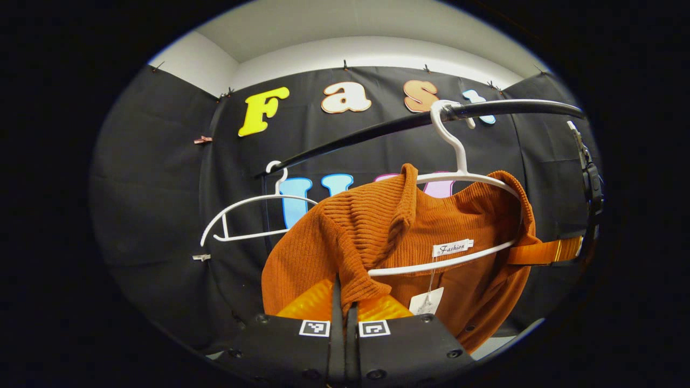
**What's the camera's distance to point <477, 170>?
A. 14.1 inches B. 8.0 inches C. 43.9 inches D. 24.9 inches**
D. 24.9 inches

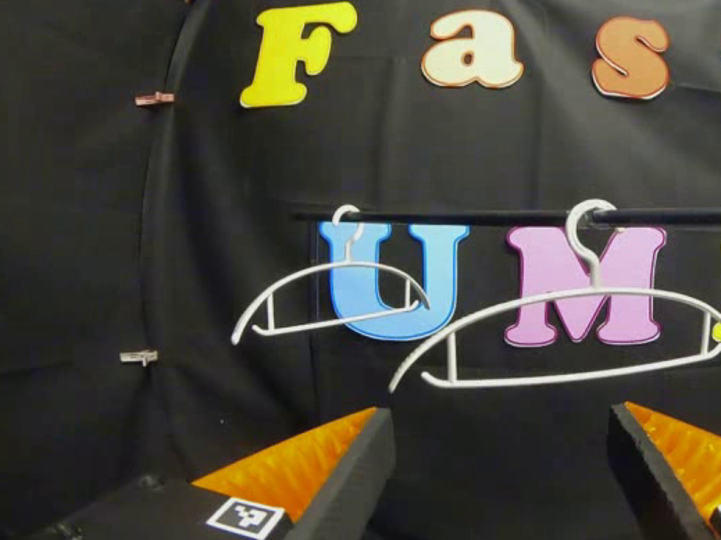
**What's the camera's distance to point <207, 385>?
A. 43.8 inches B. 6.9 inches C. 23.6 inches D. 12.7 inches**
A. 43.8 inches

